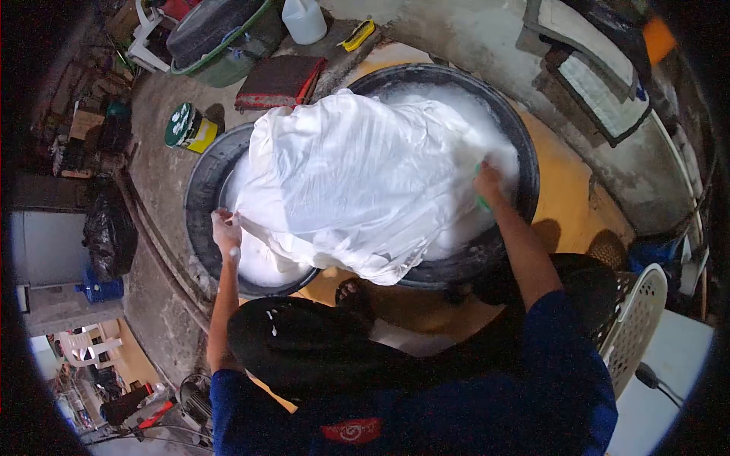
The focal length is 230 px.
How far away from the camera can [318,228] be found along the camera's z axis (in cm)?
46.6

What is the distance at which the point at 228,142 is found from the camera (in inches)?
22.50

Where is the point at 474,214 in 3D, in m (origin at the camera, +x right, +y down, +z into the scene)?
(0.264, -0.034, 0.554)

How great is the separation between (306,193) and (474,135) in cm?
44.9

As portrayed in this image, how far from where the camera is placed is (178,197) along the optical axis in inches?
29.33

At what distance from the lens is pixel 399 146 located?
0.513 m

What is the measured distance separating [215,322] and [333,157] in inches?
15.76

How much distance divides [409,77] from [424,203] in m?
0.323

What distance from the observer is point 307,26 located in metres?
0.630

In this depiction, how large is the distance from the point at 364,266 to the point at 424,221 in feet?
0.564

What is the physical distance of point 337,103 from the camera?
18.07 inches

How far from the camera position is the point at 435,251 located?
0.577 m

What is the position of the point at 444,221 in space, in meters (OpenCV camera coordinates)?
(0.177, -0.015, 0.546)

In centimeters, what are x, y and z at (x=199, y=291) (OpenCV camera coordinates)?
(-70.8, 26.7, 74.1)

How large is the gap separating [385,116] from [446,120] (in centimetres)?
18.0

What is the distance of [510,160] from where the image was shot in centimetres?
48.5

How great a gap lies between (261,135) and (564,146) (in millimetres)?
1029

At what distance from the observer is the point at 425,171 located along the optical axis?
537mm
